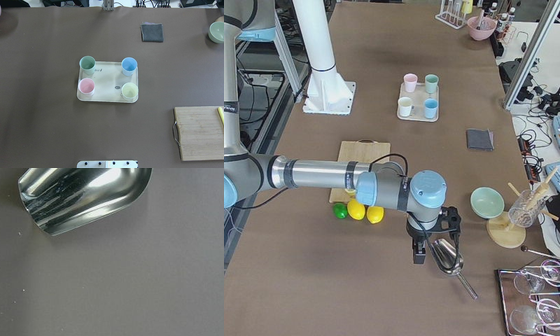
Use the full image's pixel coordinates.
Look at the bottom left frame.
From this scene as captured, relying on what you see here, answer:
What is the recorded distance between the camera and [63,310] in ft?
1.180

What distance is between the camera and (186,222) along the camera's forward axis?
0.360 metres

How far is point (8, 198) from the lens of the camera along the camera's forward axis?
0.345 meters

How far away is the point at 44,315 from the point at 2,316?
0.046m

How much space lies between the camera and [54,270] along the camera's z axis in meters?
0.355

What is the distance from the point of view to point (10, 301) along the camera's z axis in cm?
35.4

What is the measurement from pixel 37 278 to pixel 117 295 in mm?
91

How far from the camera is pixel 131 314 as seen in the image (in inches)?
14.38

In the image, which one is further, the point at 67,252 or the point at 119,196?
the point at 67,252

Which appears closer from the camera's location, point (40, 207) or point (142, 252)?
point (40, 207)

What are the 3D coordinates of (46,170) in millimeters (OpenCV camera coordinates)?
(-68, -85, 324)

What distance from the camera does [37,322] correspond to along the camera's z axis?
35.9 cm

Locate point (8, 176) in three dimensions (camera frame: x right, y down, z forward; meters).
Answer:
(-0.114, -0.083, 0.343)

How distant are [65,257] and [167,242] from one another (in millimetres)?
116

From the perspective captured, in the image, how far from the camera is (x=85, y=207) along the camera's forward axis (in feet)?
1.090

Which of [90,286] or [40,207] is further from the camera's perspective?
[90,286]

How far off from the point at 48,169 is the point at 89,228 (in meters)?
0.078
